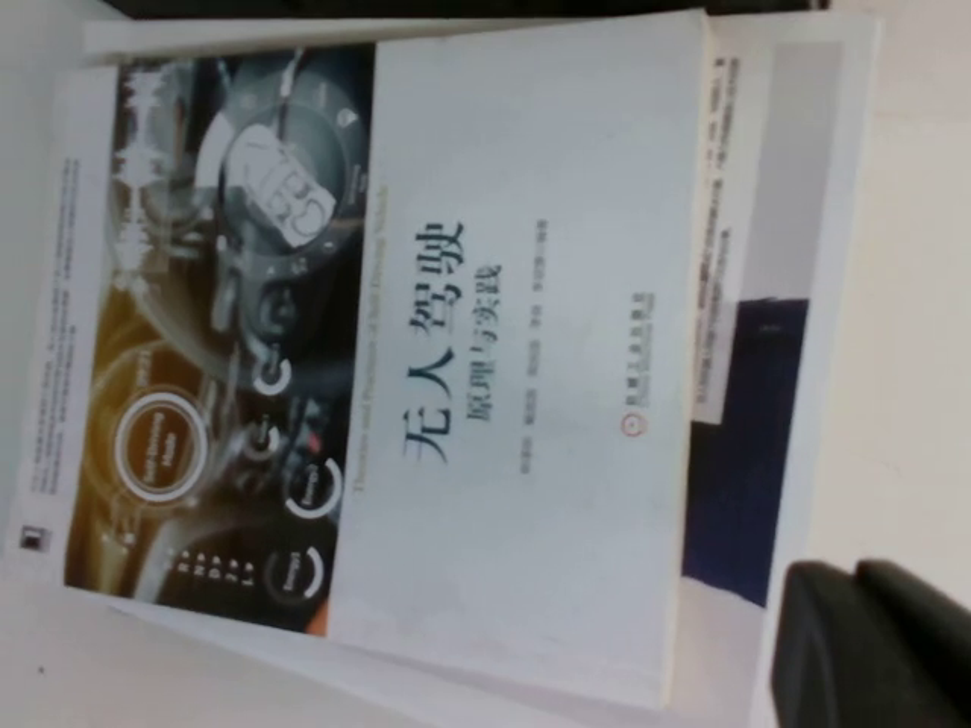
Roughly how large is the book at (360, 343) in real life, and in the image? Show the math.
Real size: about 19.9 cm
Opposite edges: (336, 643), (385, 43)
Size in pixels = sqrt((385 - 336)^2 + (643 - 43)^2) = 602 px
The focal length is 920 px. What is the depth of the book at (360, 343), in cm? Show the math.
Depth = focal length * real size / size in pixels = 920 * 19.9 / 602 = 30.4 cm
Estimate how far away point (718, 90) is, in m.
0.268
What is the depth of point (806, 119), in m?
0.258
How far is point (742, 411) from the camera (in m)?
0.257
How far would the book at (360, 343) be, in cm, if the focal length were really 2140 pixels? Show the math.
Depth = focal length * real size / size in pixels = 2140 * 19.9 / 602 = 70.7 cm
